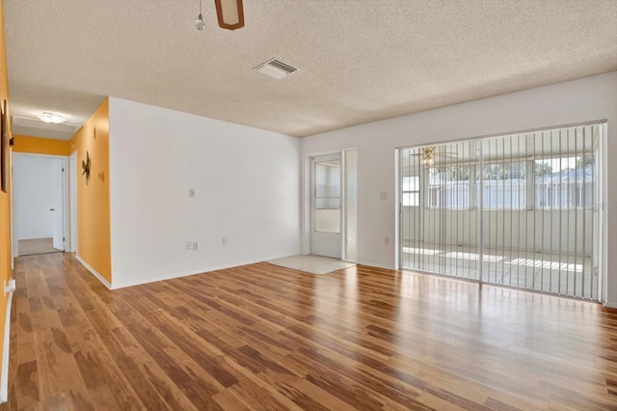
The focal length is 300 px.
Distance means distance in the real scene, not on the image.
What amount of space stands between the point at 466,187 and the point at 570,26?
8.44 ft

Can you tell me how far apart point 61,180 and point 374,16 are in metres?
7.87

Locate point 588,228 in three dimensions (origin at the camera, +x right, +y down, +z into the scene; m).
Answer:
(4.37, 0.35, 4.72)

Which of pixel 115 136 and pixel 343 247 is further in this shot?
pixel 343 247

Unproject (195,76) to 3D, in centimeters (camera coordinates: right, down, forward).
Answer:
(-129, -147, 345)

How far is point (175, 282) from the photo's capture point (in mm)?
4488

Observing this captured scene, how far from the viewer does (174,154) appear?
4.75m

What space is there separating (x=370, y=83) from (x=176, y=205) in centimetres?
339

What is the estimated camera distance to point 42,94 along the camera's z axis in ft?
13.1

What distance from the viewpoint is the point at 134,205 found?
4336mm

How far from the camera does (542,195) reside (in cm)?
414

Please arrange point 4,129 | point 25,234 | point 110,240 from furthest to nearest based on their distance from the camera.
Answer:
1. point 25,234
2. point 110,240
3. point 4,129

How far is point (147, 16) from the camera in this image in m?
2.31

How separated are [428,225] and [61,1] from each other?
525cm

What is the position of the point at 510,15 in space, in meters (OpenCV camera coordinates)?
(1.54, -1.44, 2.30)

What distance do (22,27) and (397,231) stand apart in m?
5.14

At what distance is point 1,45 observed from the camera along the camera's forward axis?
2254mm

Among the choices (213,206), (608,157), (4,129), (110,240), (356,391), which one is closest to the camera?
(356,391)

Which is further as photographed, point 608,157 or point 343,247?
point 343,247

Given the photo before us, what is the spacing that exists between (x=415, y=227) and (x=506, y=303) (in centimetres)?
196

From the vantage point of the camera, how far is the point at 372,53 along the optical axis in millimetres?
2895

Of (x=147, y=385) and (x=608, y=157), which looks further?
(x=608, y=157)

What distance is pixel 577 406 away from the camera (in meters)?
1.75
